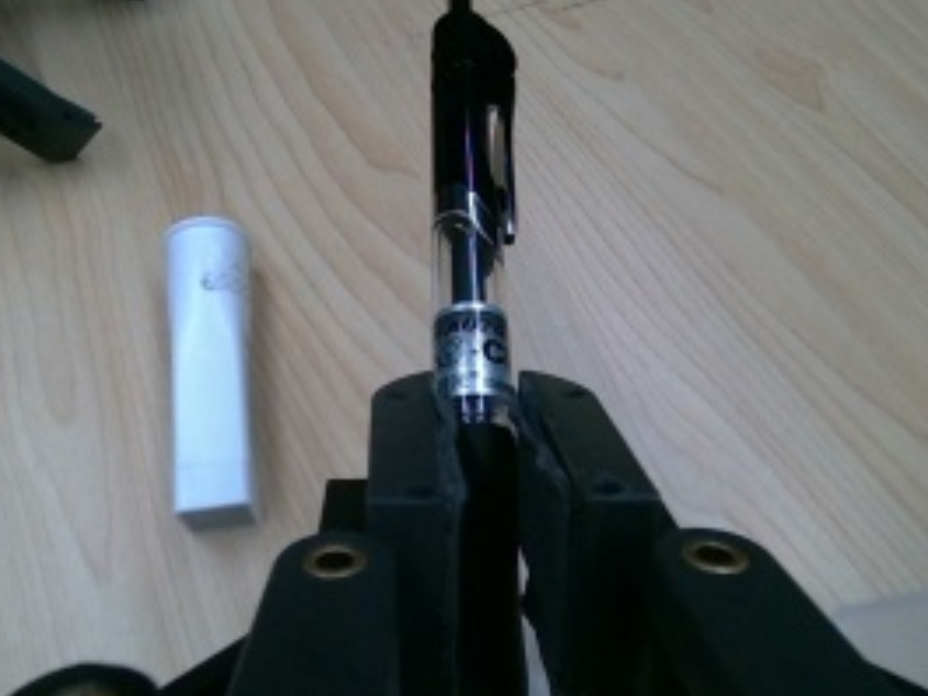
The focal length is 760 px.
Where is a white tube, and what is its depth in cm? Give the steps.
Pixel: (215, 372)
Opposite edges: (172, 373), (246, 371)
Apparent size = √((246 − 172)² + (373 − 371)²) = 74 px
Actual size ≈ 1.9 cm
Distance from the camera = focal length × actual size ÷ apparent size = 760 × 1.9 ÷ 74 = 19.5 cm
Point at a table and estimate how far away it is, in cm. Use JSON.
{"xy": [901, 225], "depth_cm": 26.3}
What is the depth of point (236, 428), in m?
0.196
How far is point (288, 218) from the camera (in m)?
0.256
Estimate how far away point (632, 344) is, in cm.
23.5
